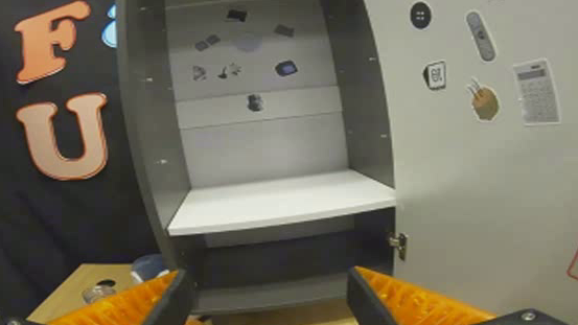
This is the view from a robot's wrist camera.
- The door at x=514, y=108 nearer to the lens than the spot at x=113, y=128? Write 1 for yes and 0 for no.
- 1
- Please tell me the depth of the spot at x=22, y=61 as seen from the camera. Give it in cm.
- 82.1cm
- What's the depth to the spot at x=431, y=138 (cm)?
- 38.8cm
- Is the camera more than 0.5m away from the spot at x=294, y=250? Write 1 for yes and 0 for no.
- 1
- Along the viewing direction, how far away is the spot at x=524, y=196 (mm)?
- 239mm
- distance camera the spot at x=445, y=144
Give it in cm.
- 35.7cm
